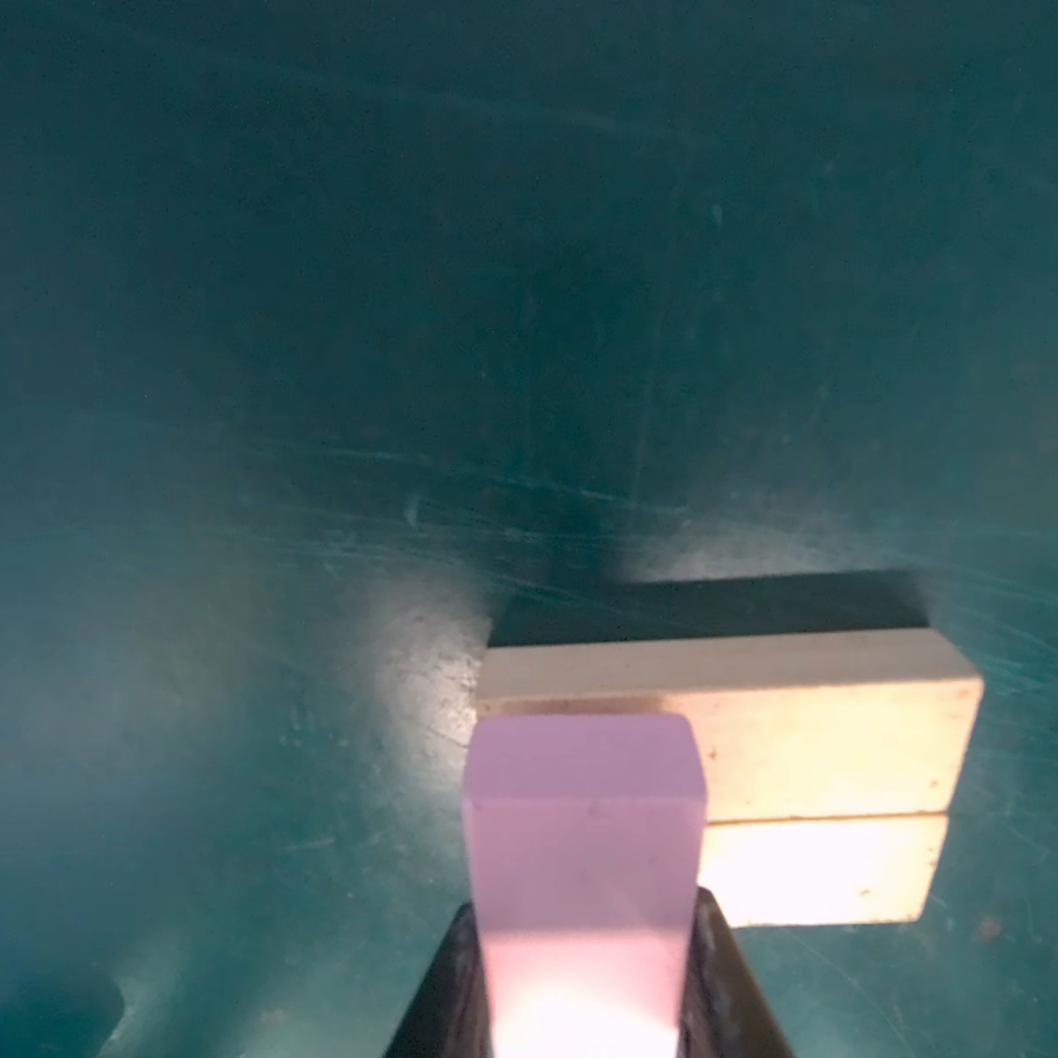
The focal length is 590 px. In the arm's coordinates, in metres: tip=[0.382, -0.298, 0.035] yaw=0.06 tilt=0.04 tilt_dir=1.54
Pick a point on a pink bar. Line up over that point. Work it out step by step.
Pink bar: at (583, 825)
Spot straight below the gripper: (573, 914)
Offset right in the image ≈ 0.001 m
Offset up in the image ≈ 0.030 m
Image right, in the arm's axes = (cos(yaw), sin(yaw)) = (cos(0.06), sin(0.06)) = (0.998, 0.060)
Image up, in the arm's axes = (-sin(yaw), cos(yaw)) = (-0.060, 0.998)
Move = offset right × image right + offset up × image up = 0.001 × (0.998, 0.060) + 0.030 × (-0.060, 0.998) = (-0.001, 0.030) m
Target = tip + move = (0.382, -0.298) + (-0.001, 0.030) = (0.381, -0.268) m
Length of the move = √((-0.001)² + 0.030²) = 0.030 m
Already lined up (within 0.02 m)? 0.030 ≥ 0.02, so no
